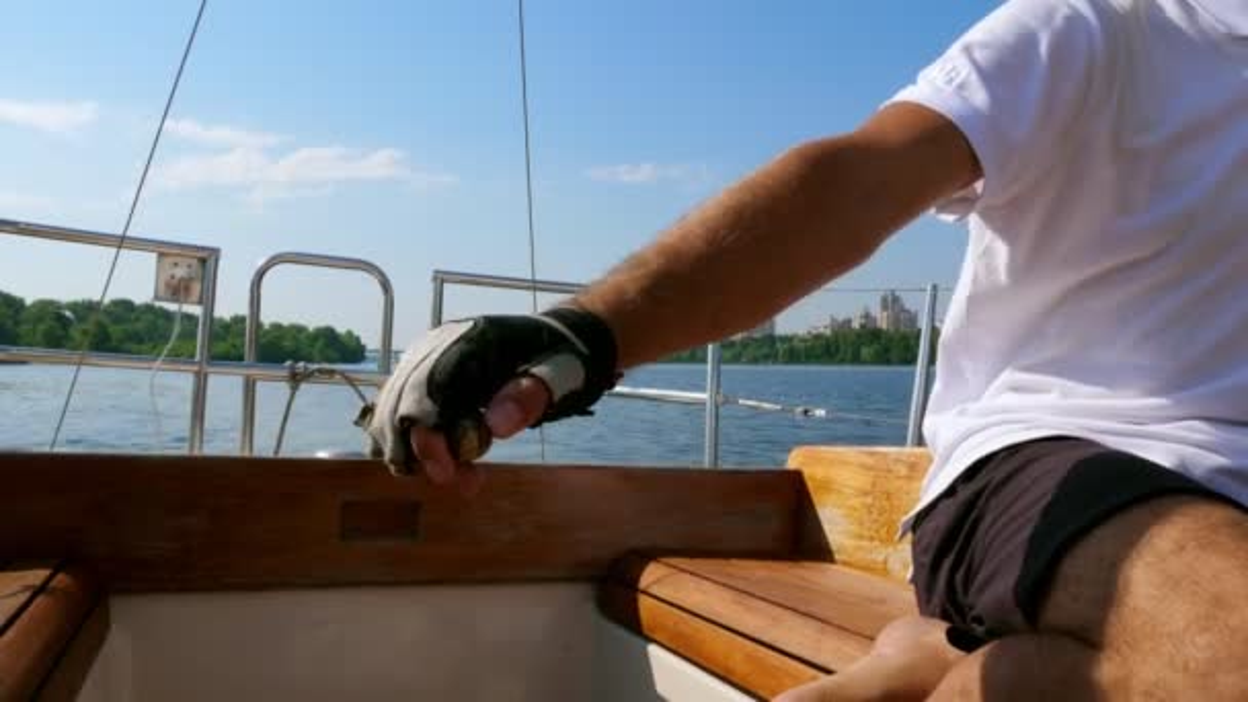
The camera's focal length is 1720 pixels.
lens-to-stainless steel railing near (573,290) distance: 2.9 m
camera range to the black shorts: 1.2 m
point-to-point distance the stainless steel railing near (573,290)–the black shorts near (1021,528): 1.8 m
